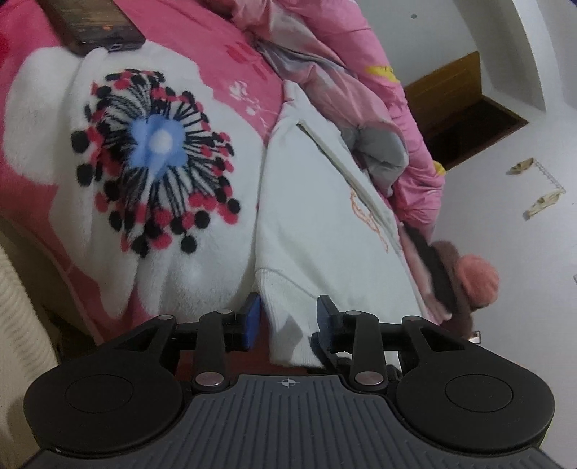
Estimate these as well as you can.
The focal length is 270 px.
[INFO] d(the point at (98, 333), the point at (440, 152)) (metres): 2.92
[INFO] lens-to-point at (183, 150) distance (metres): 0.15
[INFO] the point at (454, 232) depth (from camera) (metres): 1.68
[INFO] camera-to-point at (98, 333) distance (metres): 0.17
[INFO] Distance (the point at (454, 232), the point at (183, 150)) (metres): 1.98
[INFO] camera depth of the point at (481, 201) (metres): 1.63
